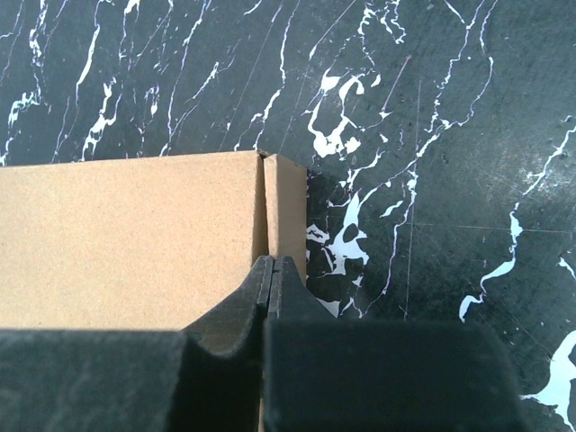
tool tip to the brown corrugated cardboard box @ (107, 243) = 88 mm
